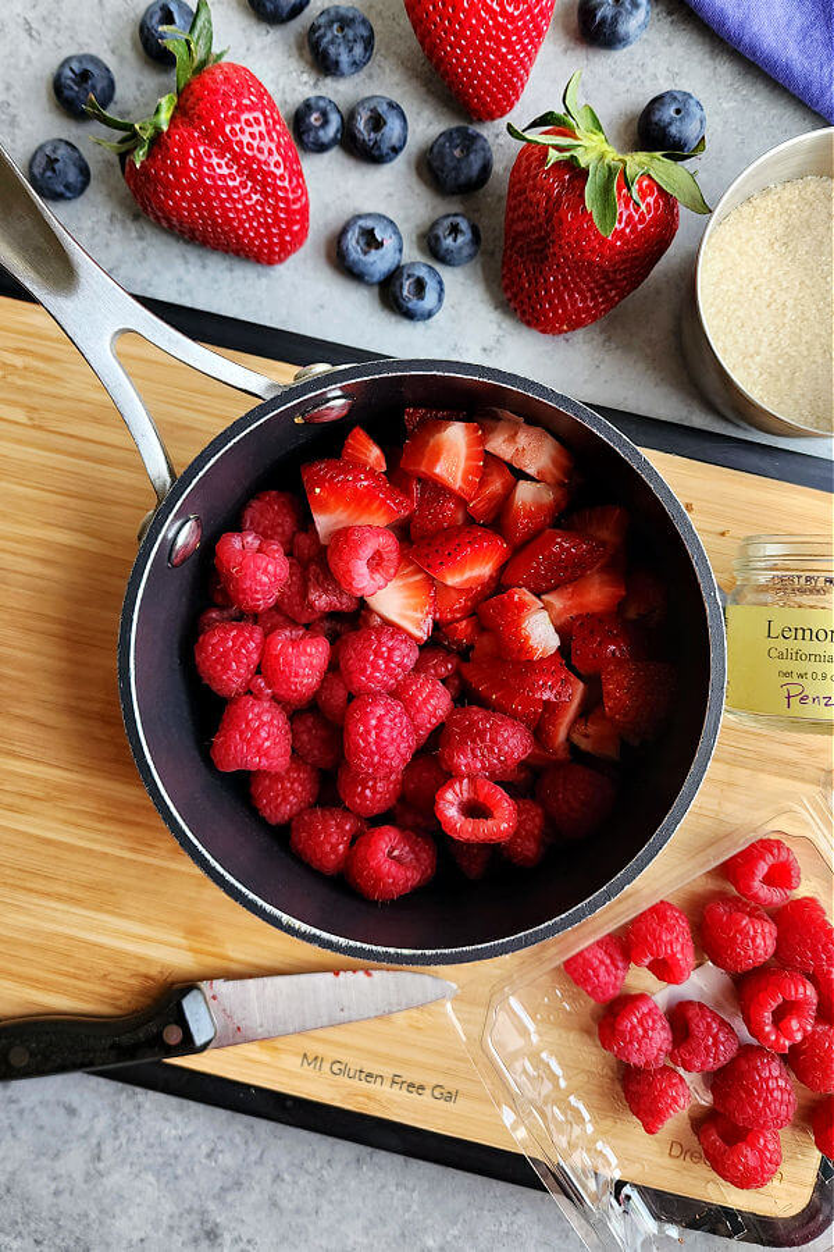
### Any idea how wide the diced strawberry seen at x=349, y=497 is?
0.9 inches

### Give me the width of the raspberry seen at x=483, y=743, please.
0.7 inches

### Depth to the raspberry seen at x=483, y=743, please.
14.5 inches

